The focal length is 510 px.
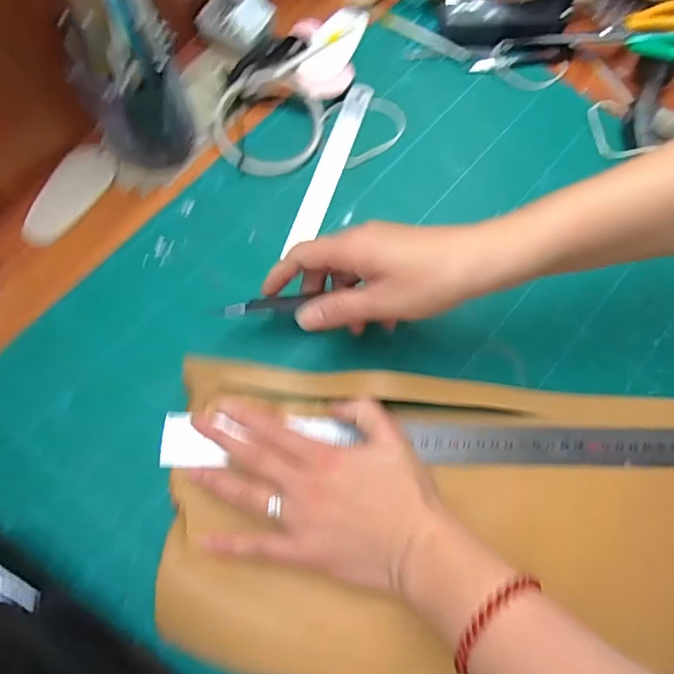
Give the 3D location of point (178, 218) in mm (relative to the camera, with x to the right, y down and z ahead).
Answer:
(-125, -94, 401)

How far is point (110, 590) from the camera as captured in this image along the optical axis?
306 mm

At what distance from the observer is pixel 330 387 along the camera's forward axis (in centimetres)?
35.4

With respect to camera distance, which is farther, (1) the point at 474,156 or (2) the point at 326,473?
(1) the point at 474,156

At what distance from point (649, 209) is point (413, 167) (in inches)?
7.88

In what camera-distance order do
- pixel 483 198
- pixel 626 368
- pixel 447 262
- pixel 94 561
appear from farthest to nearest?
1. pixel 483 198
2. pixel 626 368
3. pixel 94 561
4. pixel 447 262

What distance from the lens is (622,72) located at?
460 millimetres

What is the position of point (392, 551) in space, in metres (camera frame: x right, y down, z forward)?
(0.033, 0.128, 0.301)

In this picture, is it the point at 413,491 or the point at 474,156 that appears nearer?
the point at 413,491

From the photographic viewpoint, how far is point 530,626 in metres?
0.237

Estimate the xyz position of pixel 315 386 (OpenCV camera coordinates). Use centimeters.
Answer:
(-1.5, 3.5, 35.8)

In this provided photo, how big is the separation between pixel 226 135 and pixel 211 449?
256 mm

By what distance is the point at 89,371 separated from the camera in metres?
0.363

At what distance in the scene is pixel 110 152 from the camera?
40.9 centimetres

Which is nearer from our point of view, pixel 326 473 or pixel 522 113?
pixel 326 473

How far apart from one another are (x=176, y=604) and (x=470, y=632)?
17.6 cm

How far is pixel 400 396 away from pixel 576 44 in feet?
1.212

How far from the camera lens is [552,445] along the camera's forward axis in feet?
1.179

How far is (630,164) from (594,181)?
0.92 inches

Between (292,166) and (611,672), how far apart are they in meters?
0.377

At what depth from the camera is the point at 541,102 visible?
44.2 cm

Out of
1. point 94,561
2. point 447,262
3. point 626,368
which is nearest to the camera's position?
point 447,262

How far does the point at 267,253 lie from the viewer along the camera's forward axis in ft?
1.301
